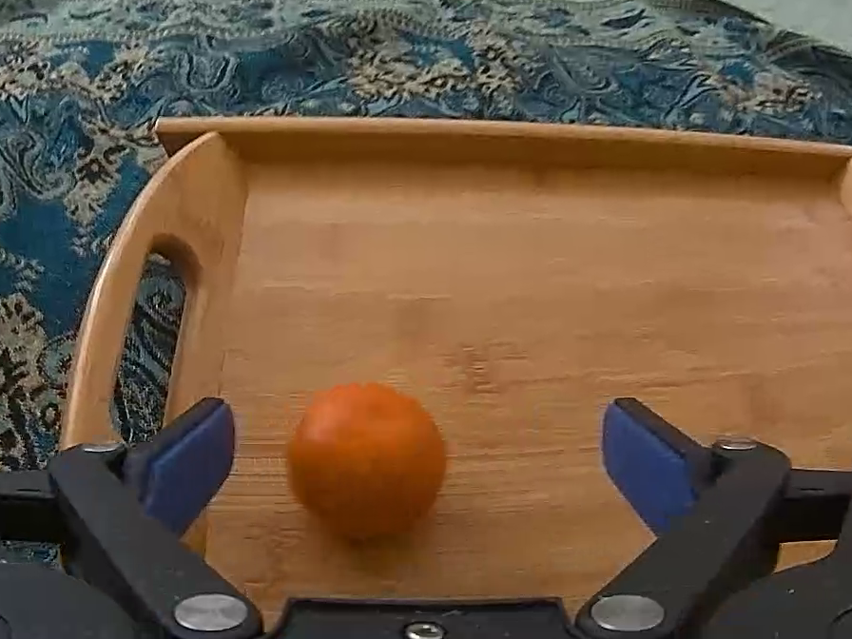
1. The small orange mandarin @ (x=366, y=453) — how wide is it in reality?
39 mm
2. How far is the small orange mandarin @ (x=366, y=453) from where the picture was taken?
162 mm
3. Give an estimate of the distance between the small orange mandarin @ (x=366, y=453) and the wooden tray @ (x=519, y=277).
115 mm
